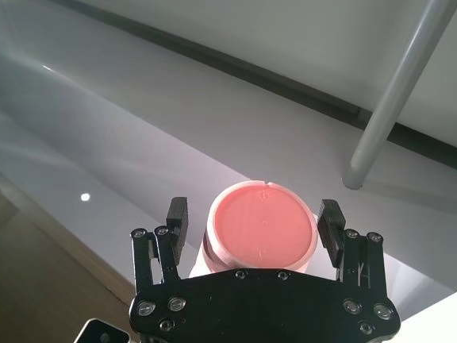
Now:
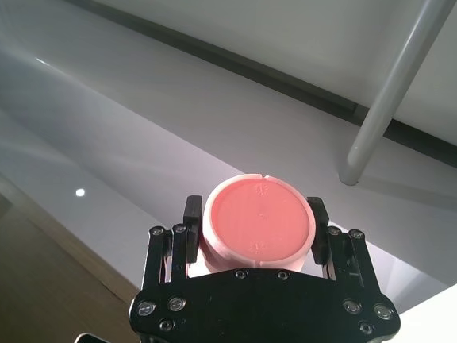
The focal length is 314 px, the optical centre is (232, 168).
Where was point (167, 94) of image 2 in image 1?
[171, 99]
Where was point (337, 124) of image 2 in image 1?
[341, 128]
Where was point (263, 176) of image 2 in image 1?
[266, 183]
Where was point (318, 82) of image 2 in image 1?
[321, 87]
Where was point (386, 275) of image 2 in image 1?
[392, 279]
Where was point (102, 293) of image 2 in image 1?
[107, 297]
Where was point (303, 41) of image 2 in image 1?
[306, 46]
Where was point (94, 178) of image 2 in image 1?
[97, 182]
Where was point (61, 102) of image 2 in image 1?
[66, 107]
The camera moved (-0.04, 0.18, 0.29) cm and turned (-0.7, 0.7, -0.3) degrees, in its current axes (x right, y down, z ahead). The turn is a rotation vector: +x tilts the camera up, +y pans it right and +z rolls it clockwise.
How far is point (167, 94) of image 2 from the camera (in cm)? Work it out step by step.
Match in image 1: (171, 99)
Lens distortion: small
Corrected for the turn = (171, 99) rotated by (0.7, -0.7, 0.3) degrees = (167, 94)
Shift in x = 167 - 167 = 0 px, too small to triangulate
Estimated depth ~ 95.8 cm
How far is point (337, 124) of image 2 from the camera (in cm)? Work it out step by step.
Match in image 1: (341, 128)
Lens distortion: small
Corrected for the turn = (341, 128) rotated by (0.7, -0.7, 0.3) degrees = (337, 125)
Shift in y = 125 - 124 = 1 px, too small to triangulate
Estimated depth ~ 92.4 cm
